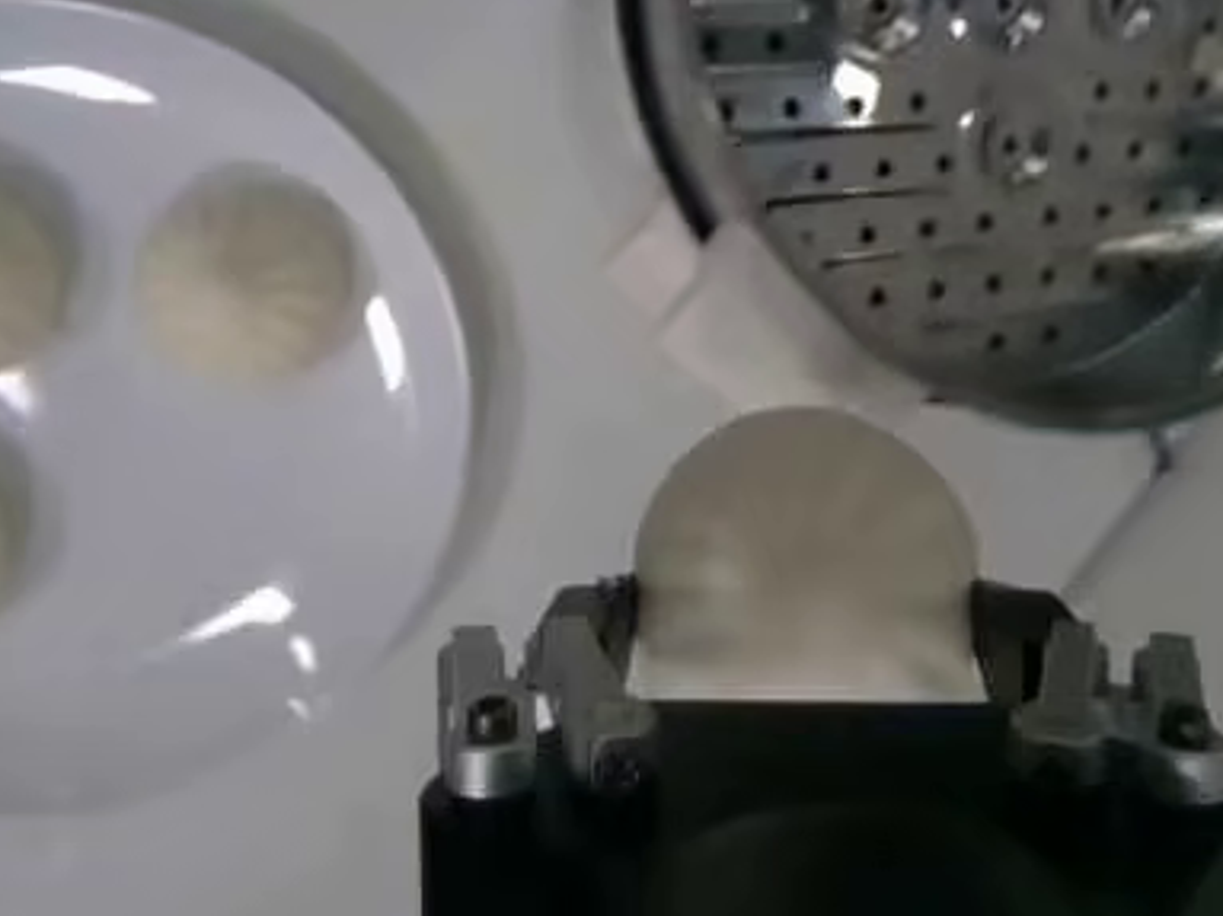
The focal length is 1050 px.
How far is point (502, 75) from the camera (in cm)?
47.9
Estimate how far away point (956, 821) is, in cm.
13.8
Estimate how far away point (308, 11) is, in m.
0.45
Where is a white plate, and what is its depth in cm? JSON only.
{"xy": [241, 512], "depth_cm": 45.6}
